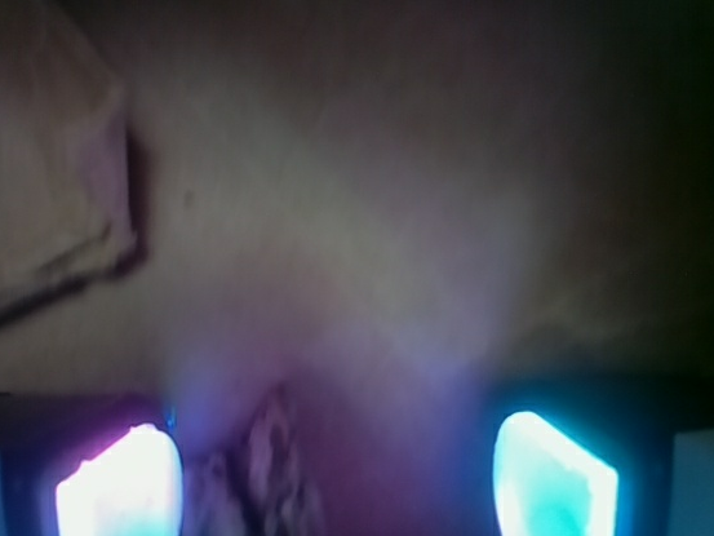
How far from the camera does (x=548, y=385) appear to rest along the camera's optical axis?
6.8 cm

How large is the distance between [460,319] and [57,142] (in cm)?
6.3

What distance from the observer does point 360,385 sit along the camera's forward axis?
2.52 inches

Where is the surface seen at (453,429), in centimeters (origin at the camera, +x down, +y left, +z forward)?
(2.5, -1.5, 6.6)

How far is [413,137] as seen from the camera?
6.2cm

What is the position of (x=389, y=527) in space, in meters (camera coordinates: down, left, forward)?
(0.039, -0.005, 0.063)

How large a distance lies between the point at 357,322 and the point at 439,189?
2.3 centimetres

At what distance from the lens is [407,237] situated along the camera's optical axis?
0.207 feet

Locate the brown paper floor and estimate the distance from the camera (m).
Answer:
(351,218), 0.062 m

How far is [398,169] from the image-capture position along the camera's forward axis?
0.06 m

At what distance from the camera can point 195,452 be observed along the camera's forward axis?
6.1 cm

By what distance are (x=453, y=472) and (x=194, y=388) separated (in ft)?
0.14

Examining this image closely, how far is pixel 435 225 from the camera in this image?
0.211 feet

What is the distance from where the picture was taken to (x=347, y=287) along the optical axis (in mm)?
63
